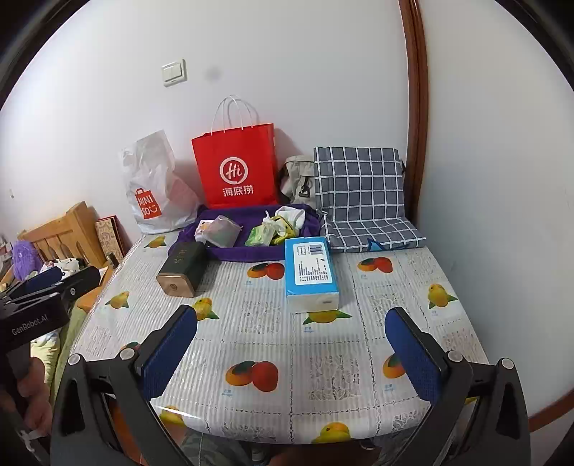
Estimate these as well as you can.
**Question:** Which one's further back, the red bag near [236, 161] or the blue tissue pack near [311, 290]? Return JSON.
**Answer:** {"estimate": "red bag"}

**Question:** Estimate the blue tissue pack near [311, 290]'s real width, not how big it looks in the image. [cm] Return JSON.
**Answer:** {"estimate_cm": 8.8}

